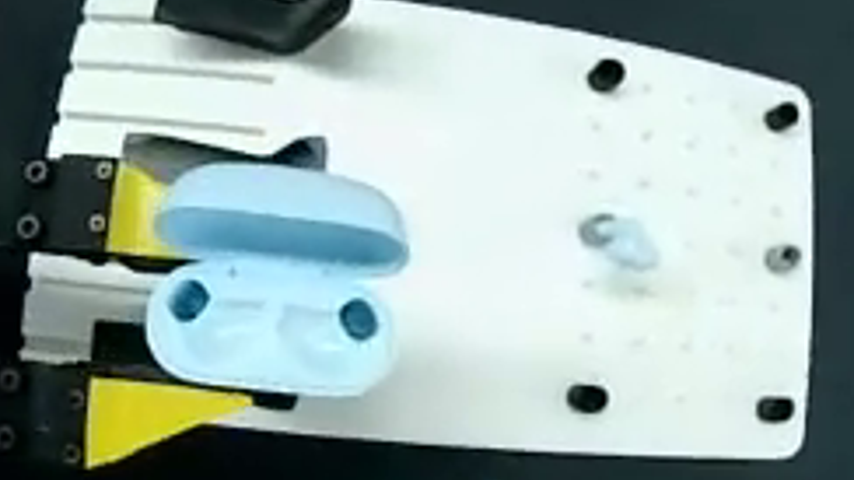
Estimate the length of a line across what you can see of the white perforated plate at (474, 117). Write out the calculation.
Real span ≈ 15.7 cm
Opposite edges: (412, 441), (453, 12)
Span in pixels = √((453 - 412)² + (441 - 12)²) = 431 px
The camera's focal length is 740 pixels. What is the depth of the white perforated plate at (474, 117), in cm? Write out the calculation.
Distance from the camera = focal length · real span / span in pixels = 740 · 15.7 / 431 = 27.0 cm
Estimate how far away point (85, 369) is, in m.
0.135
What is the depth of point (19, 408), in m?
0.131
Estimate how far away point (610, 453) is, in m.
0.263
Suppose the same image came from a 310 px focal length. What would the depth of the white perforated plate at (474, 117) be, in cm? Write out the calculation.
Distance from the camera = focal length · real span / span in pixels = 310 · 15.7 / 431 = 11.3 cm
